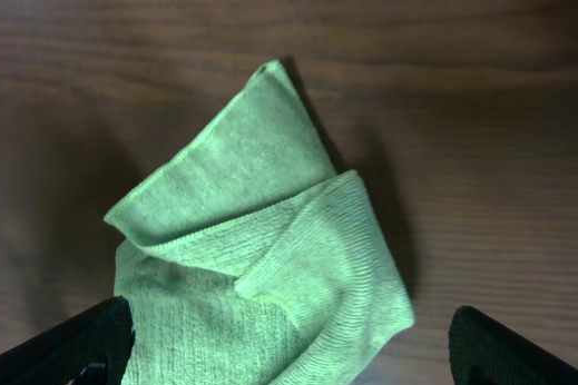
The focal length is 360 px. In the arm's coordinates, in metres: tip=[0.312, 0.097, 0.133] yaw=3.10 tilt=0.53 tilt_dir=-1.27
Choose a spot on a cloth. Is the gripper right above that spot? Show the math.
Cloth: at (260, 283)
Spot straight below the gripper: (326, 276)
Offset right in the picture ≈ -0.040 m
Offset up in the picture ≈ -0.007 m
Picture right, in the arm's axes = (cos(yaw), sin(yaw)) = (cos(3.10), sin(3.10)) = (-0.999, 0.042)
Picture up, in the arm's axes = (-sin(yaw), cos(yaw)) = (-0.042, -0.999)
Move = offset right · picture right + offset up · picture up = -0.040 · (-0.999, 0.042) + (-0.007) · (-0.042, -0.999) = (0.040, 0.005) m
Target = tip + move = (0.312, 0.097) + (0.040, 0.005) = (0.352, 0.102) m
Distance to move = √(0.040² + 0.005²) = 0.040 m
Lined up (within 0.02 m)? 0.040 ≥ 0.02, so no
